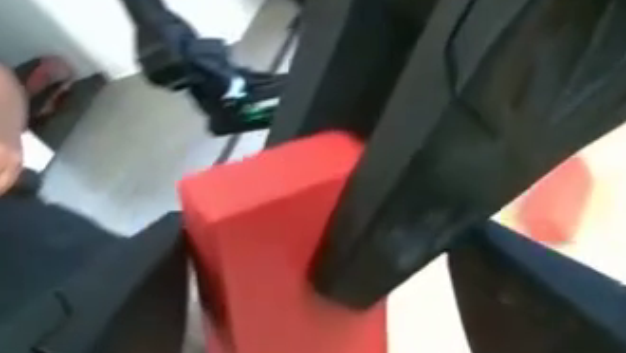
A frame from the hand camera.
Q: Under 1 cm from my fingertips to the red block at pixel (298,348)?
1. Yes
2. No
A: 2.
